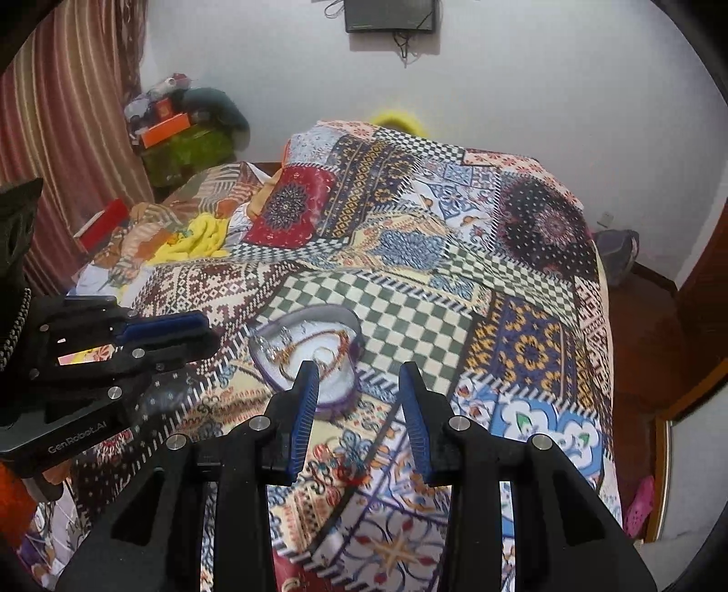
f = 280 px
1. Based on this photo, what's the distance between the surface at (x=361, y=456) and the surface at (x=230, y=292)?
0.237 metres
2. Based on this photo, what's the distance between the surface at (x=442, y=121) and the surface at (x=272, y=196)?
0.986 metres
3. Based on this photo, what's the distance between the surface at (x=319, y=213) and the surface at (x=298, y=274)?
0.264 metres
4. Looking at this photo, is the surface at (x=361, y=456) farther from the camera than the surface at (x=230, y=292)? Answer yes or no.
no
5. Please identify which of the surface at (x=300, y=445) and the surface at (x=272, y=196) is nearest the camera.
the surface at (x=300, y=445)
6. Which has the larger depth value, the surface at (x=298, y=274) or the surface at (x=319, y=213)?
the surface at (x=319, y=213)
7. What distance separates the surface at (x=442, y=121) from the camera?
1.085 metres
